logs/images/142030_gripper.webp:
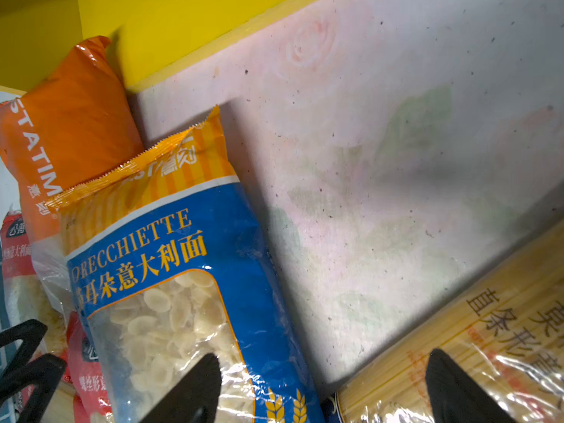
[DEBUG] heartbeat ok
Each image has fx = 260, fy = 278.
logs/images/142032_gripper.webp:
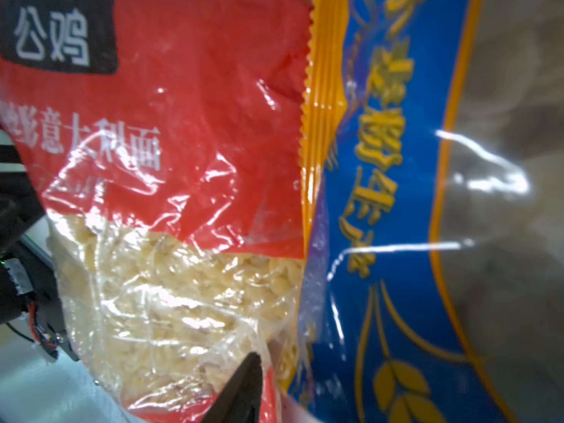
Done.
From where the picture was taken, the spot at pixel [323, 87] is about 6.3 cm away.
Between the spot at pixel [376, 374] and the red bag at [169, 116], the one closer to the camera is the spot at pixel [376, 374].
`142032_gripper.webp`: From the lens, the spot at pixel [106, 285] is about 12.0 cm away.
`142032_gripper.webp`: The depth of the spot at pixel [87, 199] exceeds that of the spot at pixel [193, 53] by 2.7 cm.
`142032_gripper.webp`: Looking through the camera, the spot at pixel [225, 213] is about 8.4 cm away.
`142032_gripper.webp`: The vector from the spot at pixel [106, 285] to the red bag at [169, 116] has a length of 7.9 cm.
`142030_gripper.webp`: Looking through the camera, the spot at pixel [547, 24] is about 10.7 cm away.
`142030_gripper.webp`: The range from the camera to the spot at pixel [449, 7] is 13.0 cm.
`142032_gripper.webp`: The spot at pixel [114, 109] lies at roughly 8.5 cm from the camera.
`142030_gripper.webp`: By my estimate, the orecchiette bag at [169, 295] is 18.1 cm from the camera.
